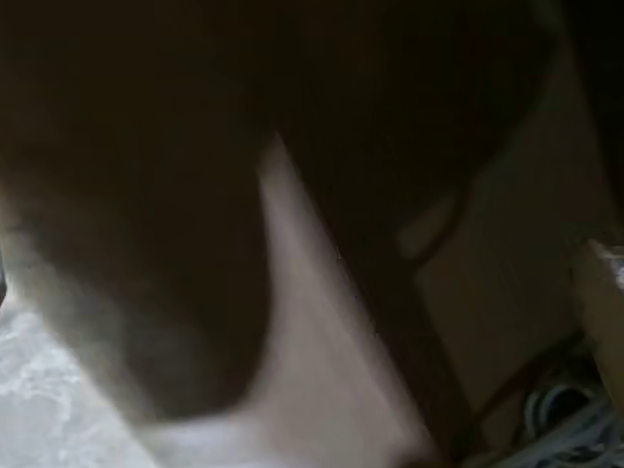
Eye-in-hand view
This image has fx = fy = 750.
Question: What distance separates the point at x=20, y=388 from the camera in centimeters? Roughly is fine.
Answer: 43 centimeters

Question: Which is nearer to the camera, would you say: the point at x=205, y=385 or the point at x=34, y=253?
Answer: The point at x=34, y=253

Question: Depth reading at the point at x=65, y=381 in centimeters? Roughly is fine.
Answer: 44 centimeters

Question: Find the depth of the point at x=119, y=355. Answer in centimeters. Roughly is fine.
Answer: 46 centimeters

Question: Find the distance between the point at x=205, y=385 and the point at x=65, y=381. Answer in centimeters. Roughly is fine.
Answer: 9 centimeters

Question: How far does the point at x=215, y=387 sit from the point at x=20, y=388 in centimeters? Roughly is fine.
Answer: 13 centimeters

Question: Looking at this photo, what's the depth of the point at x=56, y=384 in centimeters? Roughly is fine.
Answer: 44 centimeters

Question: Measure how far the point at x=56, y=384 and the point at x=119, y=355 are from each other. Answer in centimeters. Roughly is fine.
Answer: 4 centimeters

